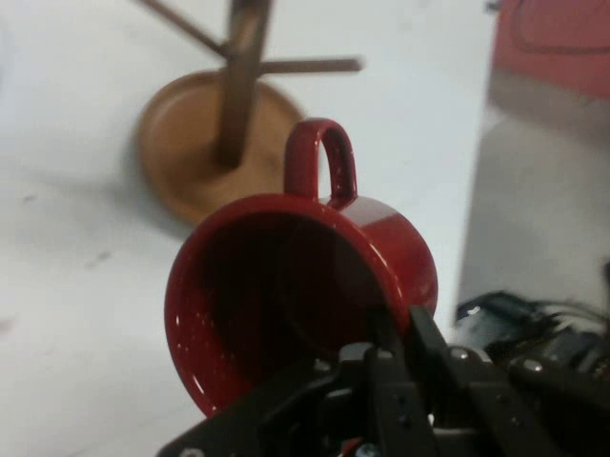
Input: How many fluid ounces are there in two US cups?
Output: Two US cups equal 16 US fluid ounces.
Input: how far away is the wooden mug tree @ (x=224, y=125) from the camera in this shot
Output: The wooden mug tree @ (x=224, y=125) sits about 411 mm away.
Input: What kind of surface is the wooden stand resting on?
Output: A white tabletop
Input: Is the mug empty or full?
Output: Empty
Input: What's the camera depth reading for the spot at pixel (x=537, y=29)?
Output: Depth: 1156 mm.
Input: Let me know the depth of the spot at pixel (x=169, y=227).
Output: Around 446 mm.
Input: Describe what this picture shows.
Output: A dark gripper holds a red mug over a white table, next to a wooden stand with a round base and pegs.
